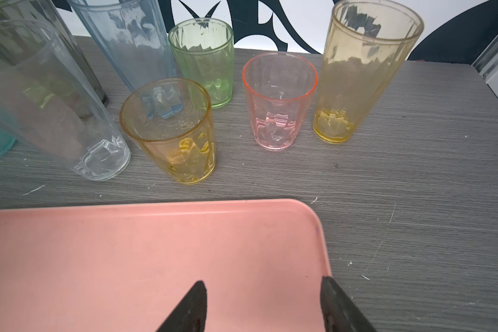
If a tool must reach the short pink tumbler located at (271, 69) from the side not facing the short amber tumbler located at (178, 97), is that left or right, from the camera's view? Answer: right
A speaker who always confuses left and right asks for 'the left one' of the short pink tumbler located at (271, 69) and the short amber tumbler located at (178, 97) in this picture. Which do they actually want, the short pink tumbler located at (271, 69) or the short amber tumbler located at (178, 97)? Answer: the short pink tumbler
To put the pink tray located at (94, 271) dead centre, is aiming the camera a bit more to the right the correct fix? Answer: no
